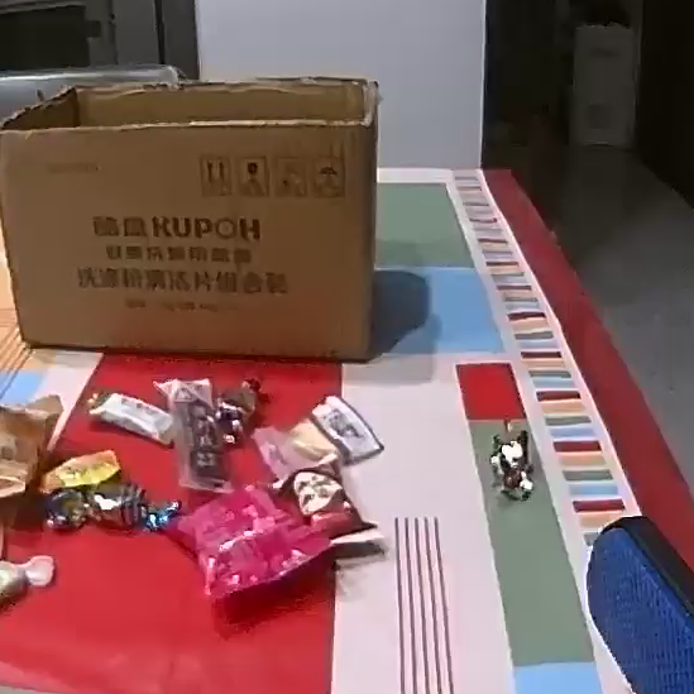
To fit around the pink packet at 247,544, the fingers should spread 4.6 centimeters.
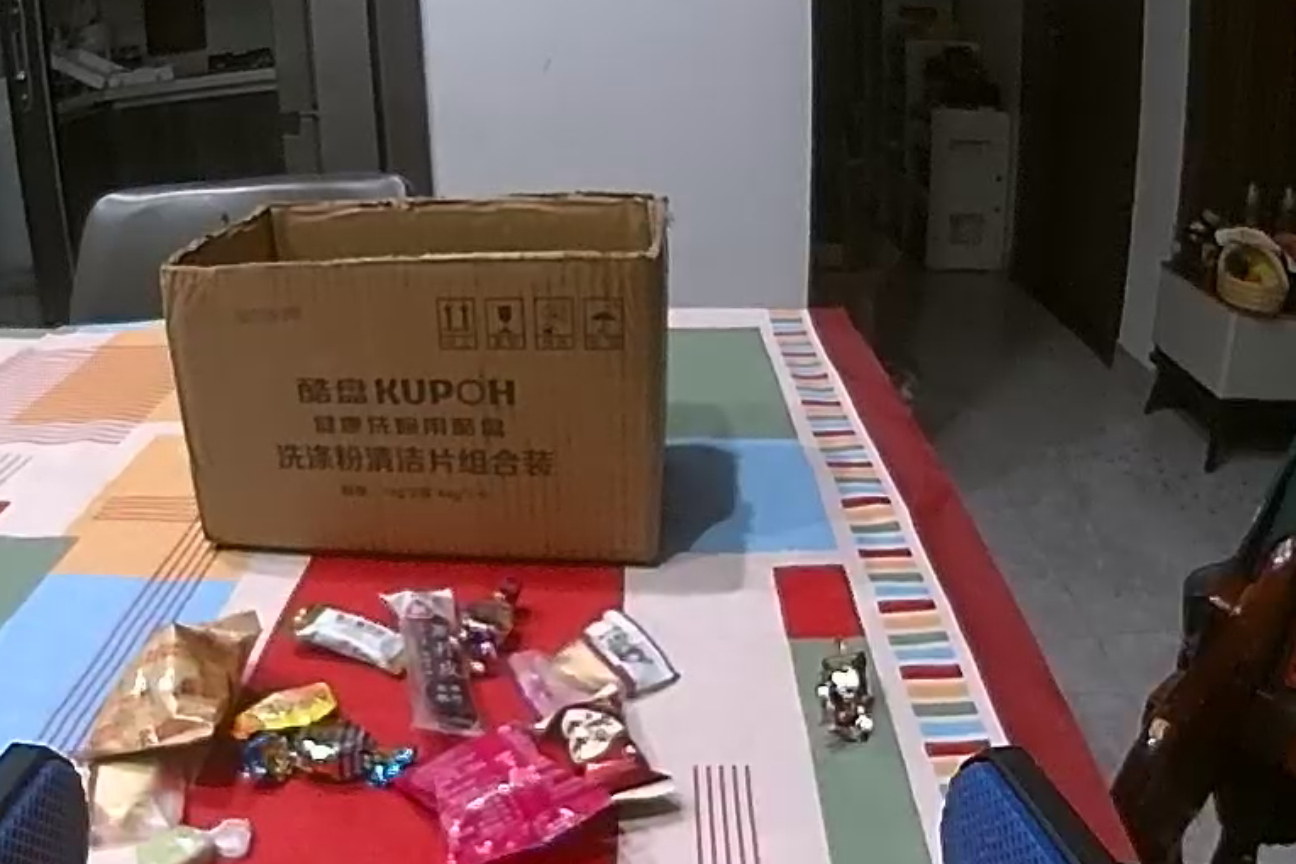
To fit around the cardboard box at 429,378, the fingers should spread 22.9 centimeters.
